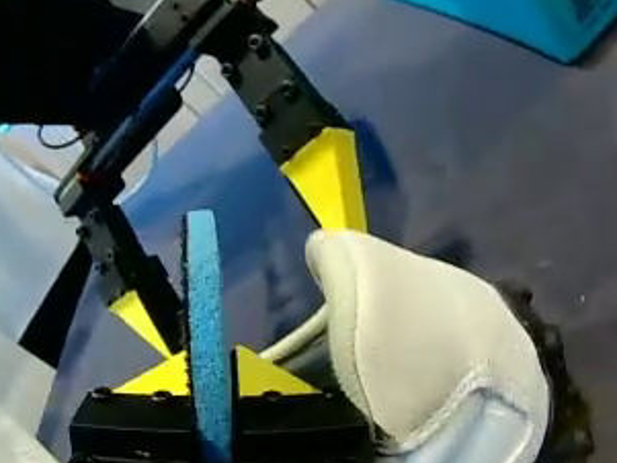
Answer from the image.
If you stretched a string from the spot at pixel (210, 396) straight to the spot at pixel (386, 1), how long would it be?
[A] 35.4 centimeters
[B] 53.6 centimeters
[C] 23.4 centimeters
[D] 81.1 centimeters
[B]
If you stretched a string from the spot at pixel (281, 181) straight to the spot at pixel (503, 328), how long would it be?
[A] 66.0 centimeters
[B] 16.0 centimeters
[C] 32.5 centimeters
[C]
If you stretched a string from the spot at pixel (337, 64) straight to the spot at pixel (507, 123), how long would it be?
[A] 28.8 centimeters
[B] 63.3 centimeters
[A]
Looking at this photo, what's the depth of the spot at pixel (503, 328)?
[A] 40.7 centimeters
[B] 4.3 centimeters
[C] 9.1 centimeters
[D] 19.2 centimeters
[C]
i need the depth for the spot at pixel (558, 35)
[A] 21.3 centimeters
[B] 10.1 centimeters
[A]
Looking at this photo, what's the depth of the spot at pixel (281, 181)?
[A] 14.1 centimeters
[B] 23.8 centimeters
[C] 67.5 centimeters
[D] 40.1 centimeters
[D]
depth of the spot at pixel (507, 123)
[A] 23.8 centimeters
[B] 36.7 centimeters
[A]
